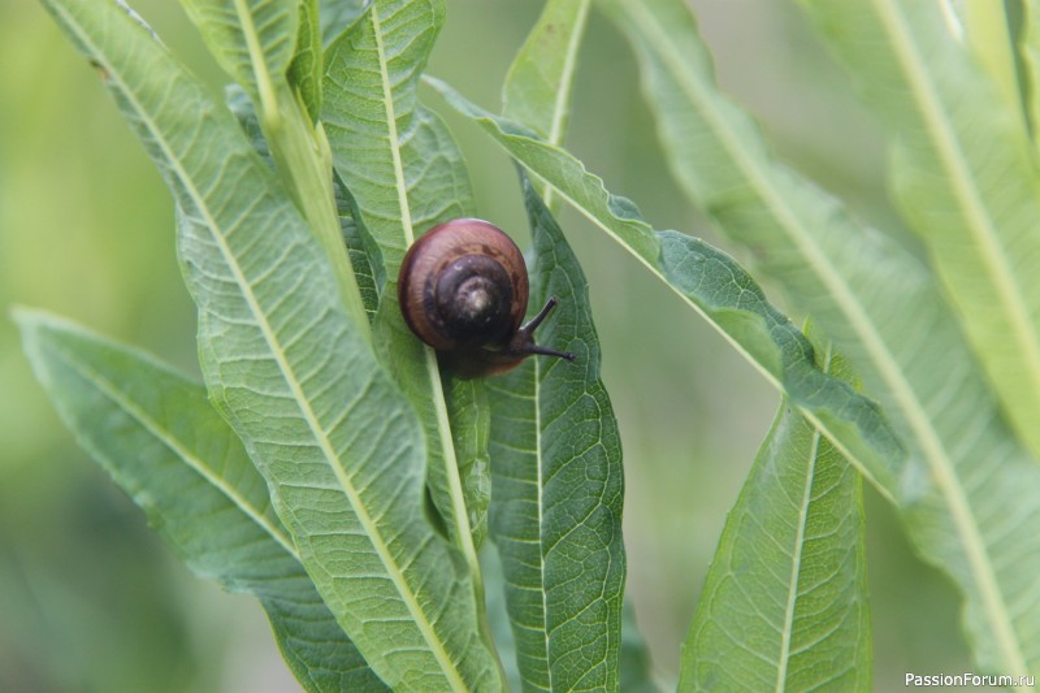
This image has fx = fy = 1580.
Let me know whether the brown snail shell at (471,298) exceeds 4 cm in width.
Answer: no
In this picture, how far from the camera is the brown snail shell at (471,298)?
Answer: 22.0 cm
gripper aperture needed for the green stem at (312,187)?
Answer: 0.5 cm
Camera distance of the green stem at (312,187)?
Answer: 18.8 cm
